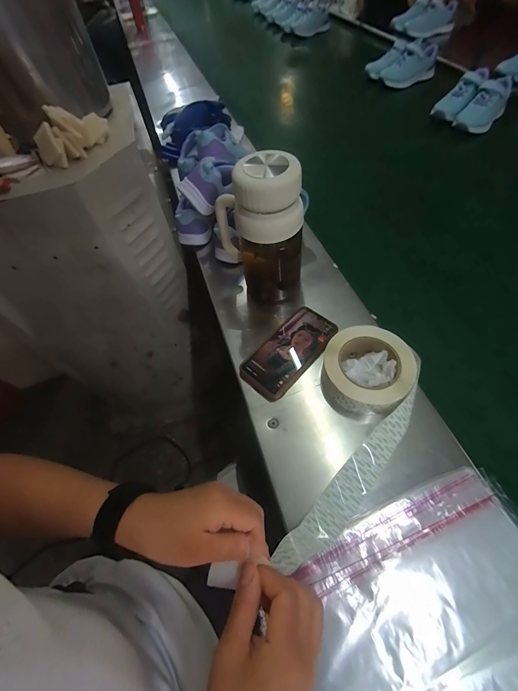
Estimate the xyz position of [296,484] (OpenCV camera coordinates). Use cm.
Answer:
(4.6, 17.2, 36.2)

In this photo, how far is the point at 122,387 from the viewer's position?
3.069 ft

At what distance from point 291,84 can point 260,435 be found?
1466 mm

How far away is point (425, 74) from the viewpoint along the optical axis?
953 mm

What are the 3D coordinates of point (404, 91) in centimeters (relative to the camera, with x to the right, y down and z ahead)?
(47.7, -83.3, 95.9)

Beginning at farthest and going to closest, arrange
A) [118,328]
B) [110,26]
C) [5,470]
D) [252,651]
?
[110,26], [118,328], [5,470], [252,651]

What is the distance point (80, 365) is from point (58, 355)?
6.5cm

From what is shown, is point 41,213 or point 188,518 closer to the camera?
point 188,518

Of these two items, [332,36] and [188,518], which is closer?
[188,518]

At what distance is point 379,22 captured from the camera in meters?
1.307

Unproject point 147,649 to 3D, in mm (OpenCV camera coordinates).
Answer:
(-104, 282, 271)

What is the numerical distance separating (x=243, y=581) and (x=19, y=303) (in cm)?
65.3

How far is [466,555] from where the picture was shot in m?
0.303

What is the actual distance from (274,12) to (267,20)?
0.194ft

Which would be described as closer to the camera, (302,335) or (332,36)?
(302,335)

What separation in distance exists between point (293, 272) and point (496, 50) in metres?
1.487

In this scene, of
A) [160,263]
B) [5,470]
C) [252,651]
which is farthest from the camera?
[160,263]

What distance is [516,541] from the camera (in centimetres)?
30.0

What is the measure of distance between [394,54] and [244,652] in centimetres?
143.9

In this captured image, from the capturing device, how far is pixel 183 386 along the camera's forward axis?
3.397 ft

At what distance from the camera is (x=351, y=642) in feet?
0.910

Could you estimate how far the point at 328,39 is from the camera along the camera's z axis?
4.160 ft

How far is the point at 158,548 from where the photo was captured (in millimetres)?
238
